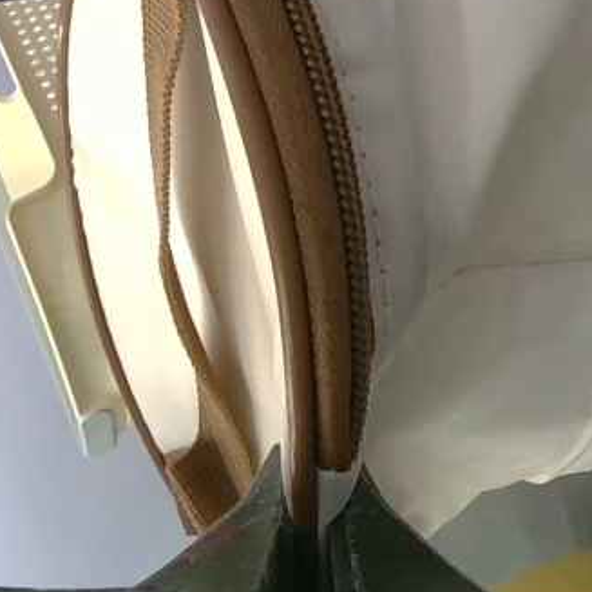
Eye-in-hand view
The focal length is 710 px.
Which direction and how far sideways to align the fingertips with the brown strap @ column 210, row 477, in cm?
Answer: left: 3.3cm
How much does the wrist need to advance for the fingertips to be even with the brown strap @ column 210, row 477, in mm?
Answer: 25mm
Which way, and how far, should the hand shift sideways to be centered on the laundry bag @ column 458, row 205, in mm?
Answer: right: 25mm
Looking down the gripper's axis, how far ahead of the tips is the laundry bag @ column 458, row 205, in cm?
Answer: 1.8cm
